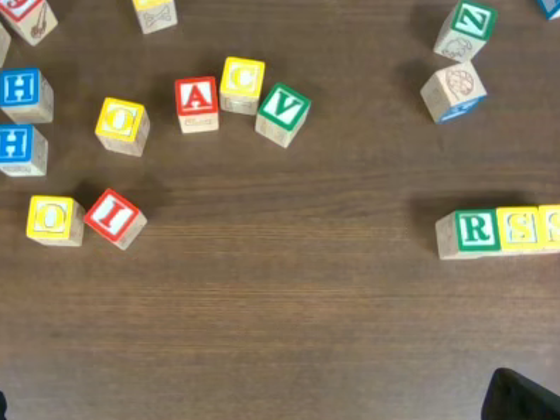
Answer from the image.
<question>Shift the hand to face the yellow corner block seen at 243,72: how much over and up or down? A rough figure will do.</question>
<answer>Needs 1 cm to the right and 4 cm up to point at the yellow corner block seen at 243,72.</answer>
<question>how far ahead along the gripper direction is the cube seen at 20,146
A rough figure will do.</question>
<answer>26 cm.</answer>
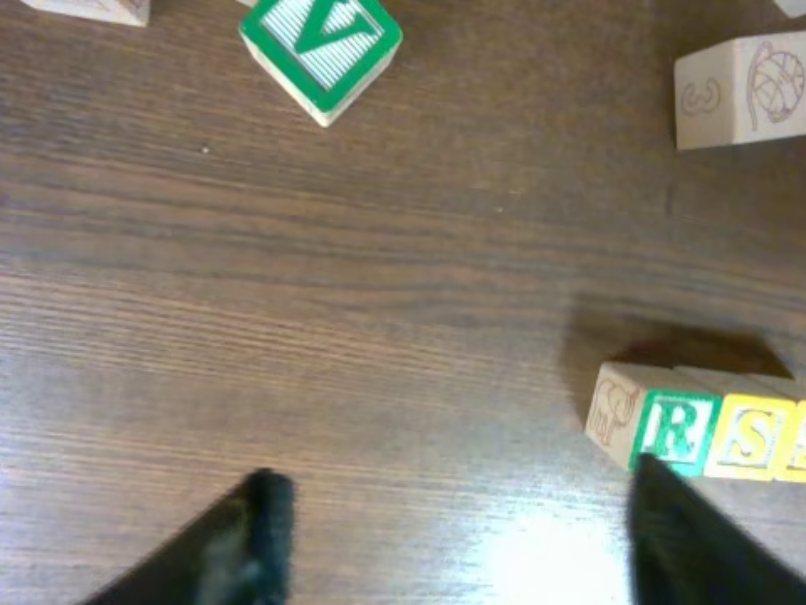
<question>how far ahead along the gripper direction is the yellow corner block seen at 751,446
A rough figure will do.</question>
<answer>8 cm.</answer>
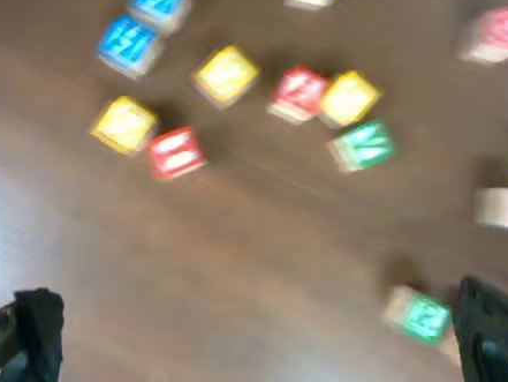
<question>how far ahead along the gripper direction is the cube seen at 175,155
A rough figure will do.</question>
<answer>19 cm.</answer>
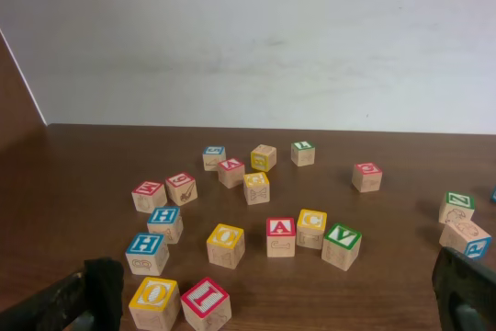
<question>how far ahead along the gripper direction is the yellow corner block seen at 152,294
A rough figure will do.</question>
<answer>11 cm.</answer>
